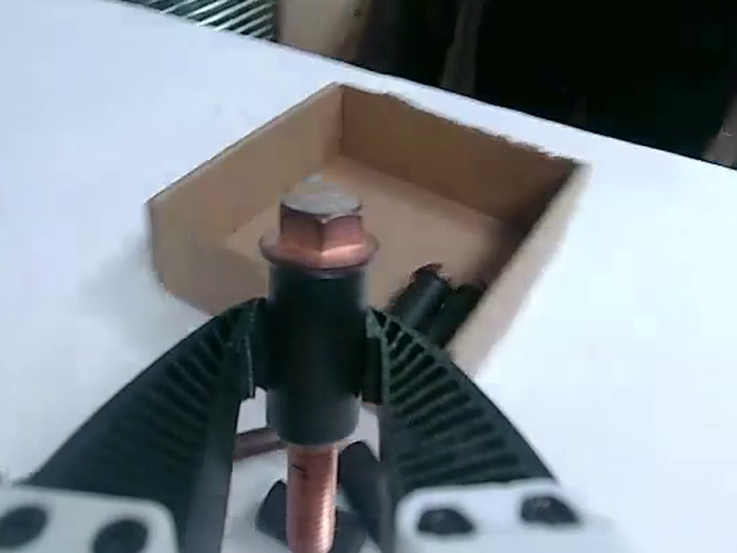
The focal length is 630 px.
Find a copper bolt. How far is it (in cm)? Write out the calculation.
Pixel: (311, 464)
Endpoints: (287, 501), (335, 502)
Size in the image = sqrt((335 - 287)^2 + (502 - 501)^2) = 48 px
True size ≈ 1.1 cm
Depth = focal length * true size / size in the image = 630 * 1.1 / 48 = 14.4 cm
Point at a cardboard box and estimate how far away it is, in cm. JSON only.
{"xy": [456, 195], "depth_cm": 36.9}
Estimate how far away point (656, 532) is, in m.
0.23
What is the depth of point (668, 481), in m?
0.24
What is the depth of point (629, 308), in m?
0.32
